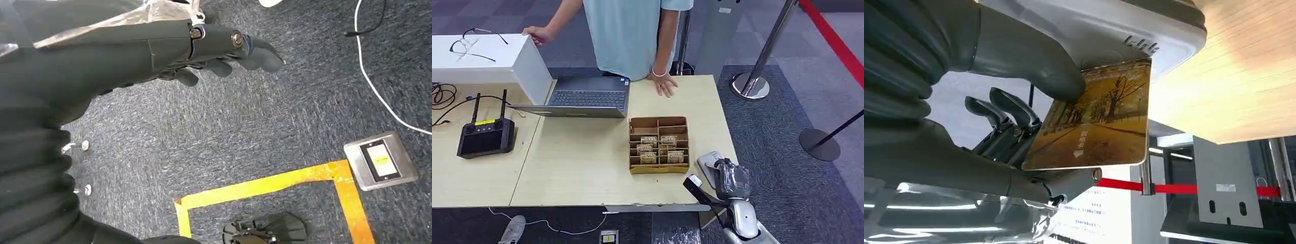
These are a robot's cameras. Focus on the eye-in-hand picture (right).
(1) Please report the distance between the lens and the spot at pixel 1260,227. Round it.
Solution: 81 centimetres.
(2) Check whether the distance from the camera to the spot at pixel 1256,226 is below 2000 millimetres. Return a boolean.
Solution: True
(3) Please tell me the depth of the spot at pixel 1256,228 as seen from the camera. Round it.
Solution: 82 centimetres.
